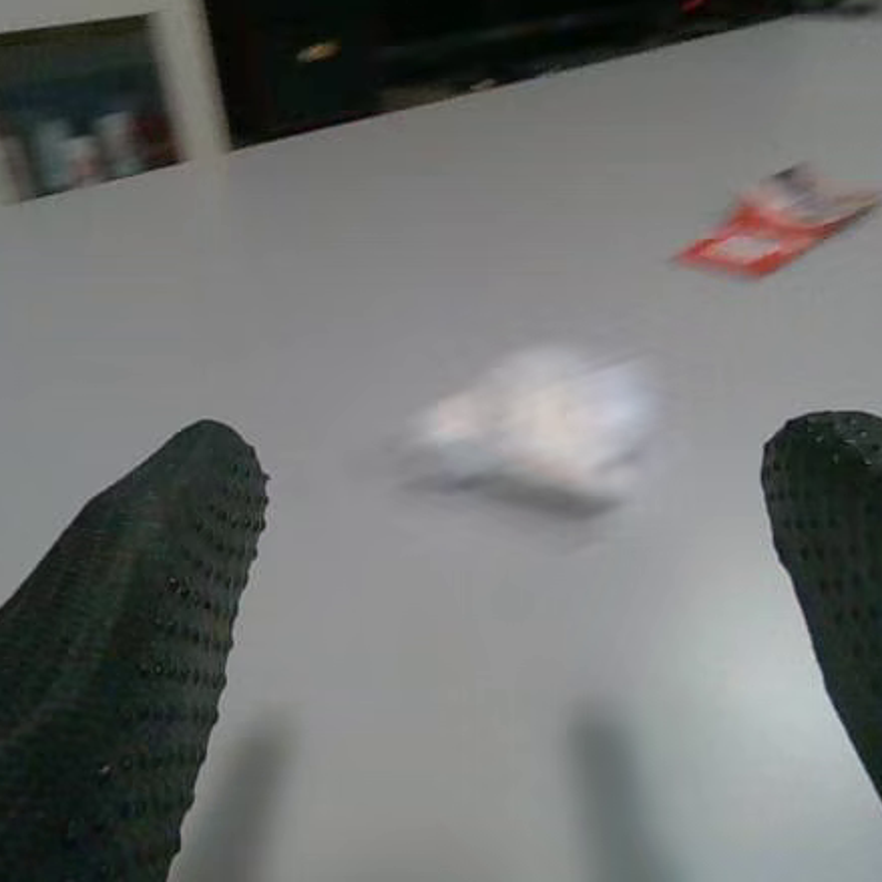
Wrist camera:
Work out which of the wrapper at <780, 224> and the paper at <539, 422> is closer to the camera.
the paper
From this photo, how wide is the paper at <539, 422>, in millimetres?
~48 mm
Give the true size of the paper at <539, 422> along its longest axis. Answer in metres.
~0.073 m
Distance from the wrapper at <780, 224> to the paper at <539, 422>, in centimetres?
~27.2 cm
